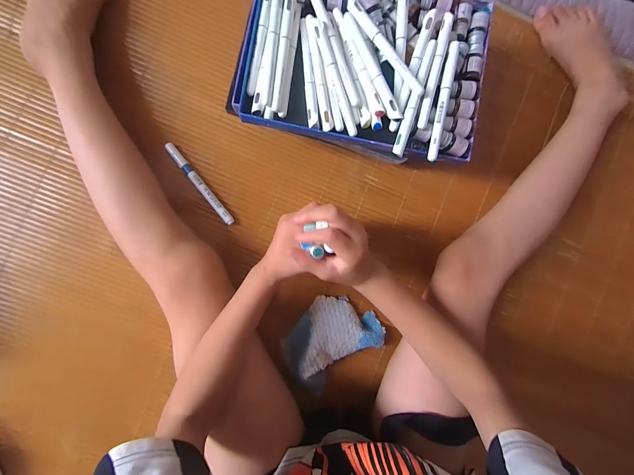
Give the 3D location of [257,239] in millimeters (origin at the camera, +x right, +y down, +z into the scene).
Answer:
(-87, 3, 415)

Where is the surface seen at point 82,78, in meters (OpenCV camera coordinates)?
(-0.285, -0.193, 0.348)

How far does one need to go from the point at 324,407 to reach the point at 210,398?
0.198 m

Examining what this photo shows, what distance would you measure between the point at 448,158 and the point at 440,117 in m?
0.048

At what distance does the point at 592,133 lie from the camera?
15.15 inches

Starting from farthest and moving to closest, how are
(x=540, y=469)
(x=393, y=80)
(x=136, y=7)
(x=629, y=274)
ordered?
(x=629, y=274), (x=136, y=7), (x=393, y=80), (x=540, y=469)

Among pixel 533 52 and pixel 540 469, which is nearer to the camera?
pixel 540 469

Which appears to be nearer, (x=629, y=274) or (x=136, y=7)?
(x=136, y=7)

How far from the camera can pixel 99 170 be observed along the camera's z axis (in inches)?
12.79

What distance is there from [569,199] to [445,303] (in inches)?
8.39

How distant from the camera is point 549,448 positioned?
0.228 m

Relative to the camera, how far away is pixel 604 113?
15.30 inches

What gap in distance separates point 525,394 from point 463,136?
486mm

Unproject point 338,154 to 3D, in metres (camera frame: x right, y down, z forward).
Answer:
(0.032, -0.126, 0.431)

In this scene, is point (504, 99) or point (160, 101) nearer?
point (160, 101)

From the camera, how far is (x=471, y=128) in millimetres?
336

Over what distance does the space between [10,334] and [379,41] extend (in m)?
0.629

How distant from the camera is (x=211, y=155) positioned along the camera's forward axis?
41.1cm

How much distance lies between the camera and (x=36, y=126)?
0.388 metres

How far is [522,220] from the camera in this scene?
0.359m

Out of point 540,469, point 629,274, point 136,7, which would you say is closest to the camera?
point 540,469

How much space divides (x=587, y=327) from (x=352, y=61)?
52.3 cm

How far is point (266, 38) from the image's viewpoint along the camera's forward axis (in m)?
0.323
